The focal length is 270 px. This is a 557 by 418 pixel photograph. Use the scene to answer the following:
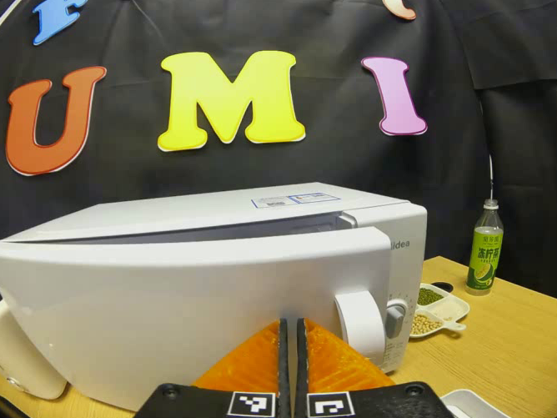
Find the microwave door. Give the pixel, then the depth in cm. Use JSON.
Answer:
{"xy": [169, 312], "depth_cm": 13.0}

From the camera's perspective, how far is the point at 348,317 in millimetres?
127

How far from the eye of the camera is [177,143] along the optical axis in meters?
0.538

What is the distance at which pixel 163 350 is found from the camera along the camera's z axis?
13.4cm

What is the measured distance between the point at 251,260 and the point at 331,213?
0.288ft

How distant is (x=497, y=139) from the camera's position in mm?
616

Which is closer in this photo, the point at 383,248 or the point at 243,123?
the point at 383,248

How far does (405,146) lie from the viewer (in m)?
0.663

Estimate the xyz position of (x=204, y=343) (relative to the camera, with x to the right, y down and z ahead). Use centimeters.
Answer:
(-4.5, 9.0, 13.6)

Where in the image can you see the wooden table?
(536, 345)

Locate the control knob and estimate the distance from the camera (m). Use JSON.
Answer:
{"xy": [396, 314], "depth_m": 0.192}

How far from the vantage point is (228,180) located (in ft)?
1.900

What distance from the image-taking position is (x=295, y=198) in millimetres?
271

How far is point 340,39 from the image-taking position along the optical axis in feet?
1.993

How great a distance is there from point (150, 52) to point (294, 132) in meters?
0.437

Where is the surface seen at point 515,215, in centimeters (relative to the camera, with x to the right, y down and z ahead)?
(73.8, 2.6, 59.0)

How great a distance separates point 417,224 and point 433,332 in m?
0.250

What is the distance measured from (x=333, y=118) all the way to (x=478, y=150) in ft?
1.702

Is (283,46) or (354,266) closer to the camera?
(354,266)
